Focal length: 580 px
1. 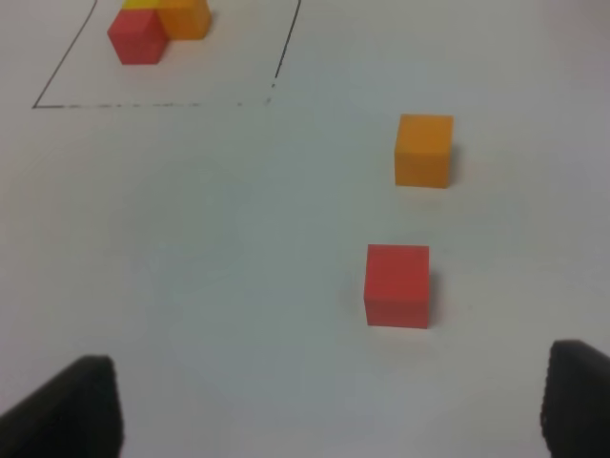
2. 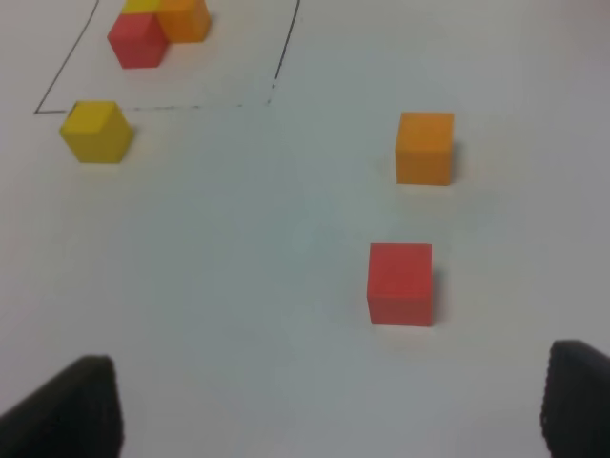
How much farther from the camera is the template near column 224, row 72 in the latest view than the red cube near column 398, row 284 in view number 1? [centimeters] 22.4 centimeters.
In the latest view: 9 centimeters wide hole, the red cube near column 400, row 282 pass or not Yes.
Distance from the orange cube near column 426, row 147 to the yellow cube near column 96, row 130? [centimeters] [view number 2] 27.8 centimeters.
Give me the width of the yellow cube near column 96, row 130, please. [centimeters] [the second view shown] 6.2 centimeters.
